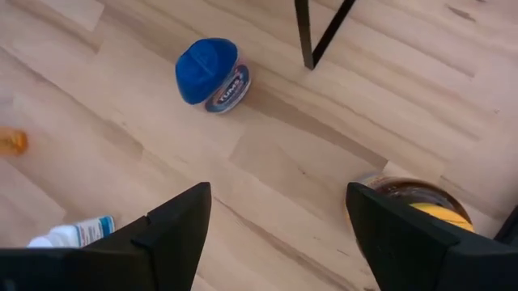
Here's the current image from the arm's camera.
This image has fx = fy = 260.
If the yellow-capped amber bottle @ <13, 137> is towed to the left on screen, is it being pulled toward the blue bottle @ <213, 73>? No.
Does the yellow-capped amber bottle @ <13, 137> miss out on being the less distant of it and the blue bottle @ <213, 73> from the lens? Yes.
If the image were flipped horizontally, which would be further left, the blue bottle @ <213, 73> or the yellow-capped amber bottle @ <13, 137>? The blue bottle.
